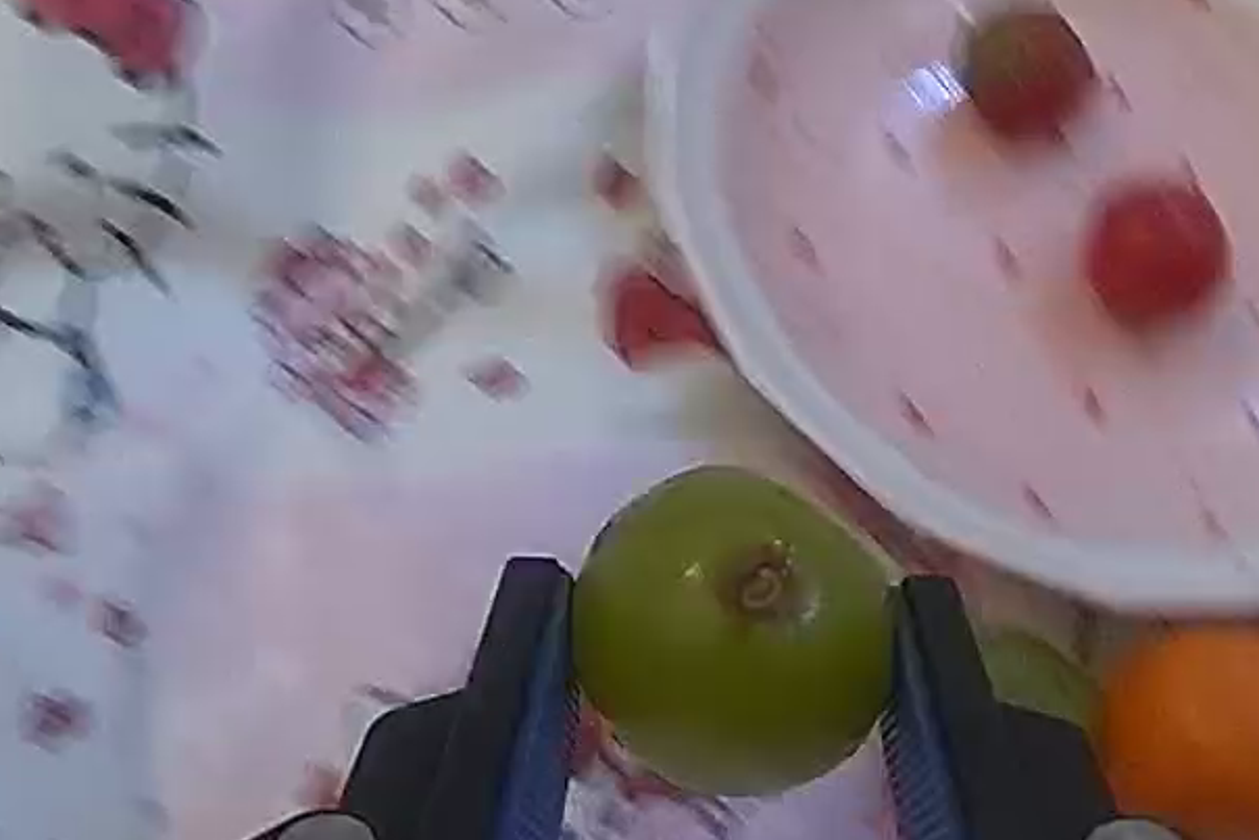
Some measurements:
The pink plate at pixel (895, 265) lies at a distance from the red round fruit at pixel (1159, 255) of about 6 cm.
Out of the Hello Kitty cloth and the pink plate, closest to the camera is the Hello Kitty cloth.
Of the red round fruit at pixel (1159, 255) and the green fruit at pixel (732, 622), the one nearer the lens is the green fruit.
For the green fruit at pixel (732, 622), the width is 3 cm.
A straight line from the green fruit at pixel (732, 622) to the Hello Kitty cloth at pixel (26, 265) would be 18 cm long.
